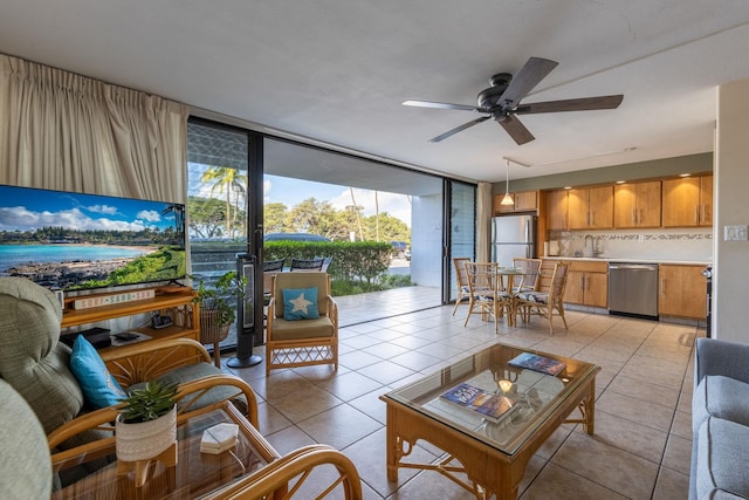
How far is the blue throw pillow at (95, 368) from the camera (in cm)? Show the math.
Edge pixels: (74, 339), (117, 404)
Actual size ≈ 31.5 cm
Size in the image = √((117 − 74)² + (404 − 339)²) = 78 px
Focal length ≈ 320 px
Depth = focal length × actual size / size in the image = 320 × 31.5 / 78 = 129.2 cm
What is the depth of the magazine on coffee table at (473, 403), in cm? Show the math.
Edge pixels: (450, 388), (508, 412)
Actual size ≈ 30.8 cm
Size in the image = √((508 − 450)² + (412 − 388)²) = 63 px
Depth = focal length × actual size / size in the image = 320 × 30.8 / 63 = 156.4 cm
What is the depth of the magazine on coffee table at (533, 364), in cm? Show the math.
Edge pixels: (511, 359), (565, 372)
Actual size ≈ 35.7 cm
Size in the image = √((565 − 511)² + (372 − 359)²) = 56 px
Depth = focal length × actual size / size in the image = 320 × 35.7 / 56 = 204.0 cm
